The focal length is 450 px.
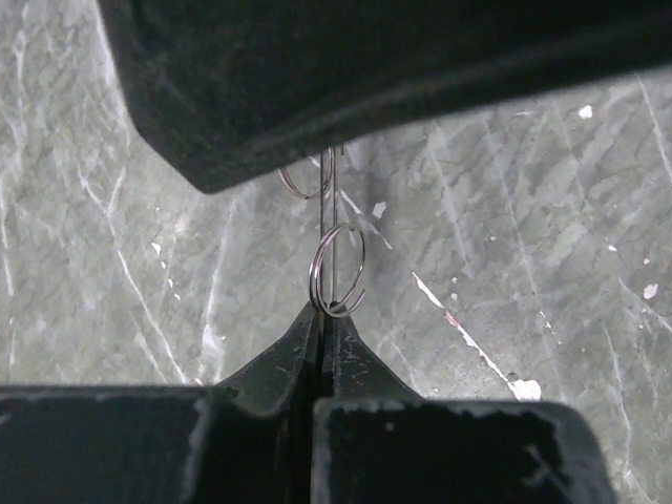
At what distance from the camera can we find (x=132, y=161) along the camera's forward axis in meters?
0.26

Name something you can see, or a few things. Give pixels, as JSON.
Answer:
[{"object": "small split ring", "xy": [337, 273]}]

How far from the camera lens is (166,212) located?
0.26m

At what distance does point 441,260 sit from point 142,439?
0.22m

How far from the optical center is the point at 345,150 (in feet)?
0.79

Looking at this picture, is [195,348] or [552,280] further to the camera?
[195,348]

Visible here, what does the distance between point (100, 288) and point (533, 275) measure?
0.802ft

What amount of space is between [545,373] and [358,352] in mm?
176

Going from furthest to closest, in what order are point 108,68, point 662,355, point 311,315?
point 108,68
point 662,355
point 311,315

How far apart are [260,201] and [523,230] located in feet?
0.46

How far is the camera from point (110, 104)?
0.26m

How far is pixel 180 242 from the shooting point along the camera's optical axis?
10.20 inches

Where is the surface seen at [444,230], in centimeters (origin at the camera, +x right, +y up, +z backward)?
(5.7, 1.1, -23.5)

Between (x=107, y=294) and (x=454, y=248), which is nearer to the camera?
(x=454, y=248)

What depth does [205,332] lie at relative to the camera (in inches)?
10.31

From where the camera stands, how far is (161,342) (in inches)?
10.51

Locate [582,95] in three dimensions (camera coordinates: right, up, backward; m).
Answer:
(0.121, 0.077, -0.218)

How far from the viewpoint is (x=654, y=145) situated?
0.705 feet
